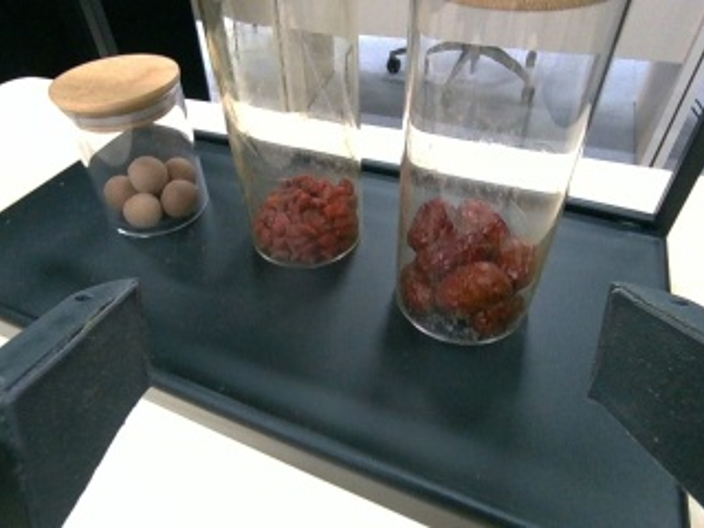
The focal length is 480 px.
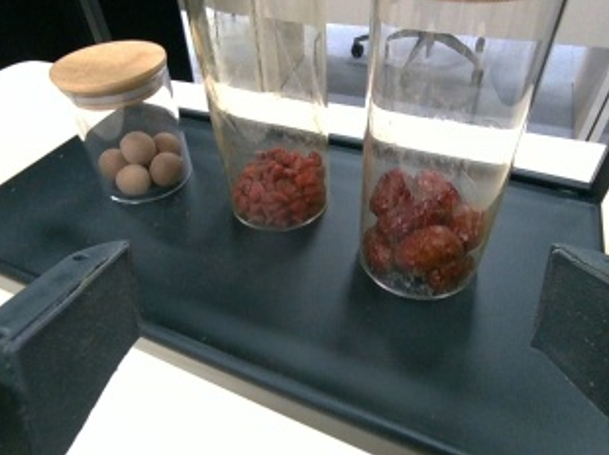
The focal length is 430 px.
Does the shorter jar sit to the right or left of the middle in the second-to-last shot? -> Left.
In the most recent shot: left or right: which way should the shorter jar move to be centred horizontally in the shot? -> Right.
